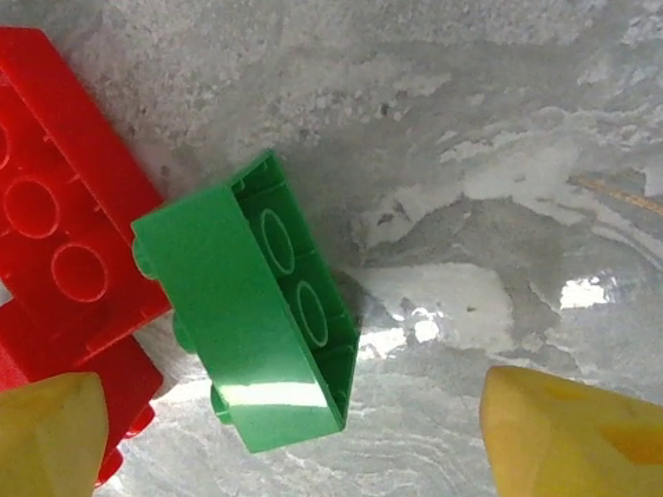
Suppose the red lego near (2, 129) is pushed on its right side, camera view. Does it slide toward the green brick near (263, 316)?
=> No
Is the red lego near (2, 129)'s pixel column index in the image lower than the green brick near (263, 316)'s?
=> Yes
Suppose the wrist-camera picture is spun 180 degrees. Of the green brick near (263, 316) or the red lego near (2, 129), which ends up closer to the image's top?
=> The green brick
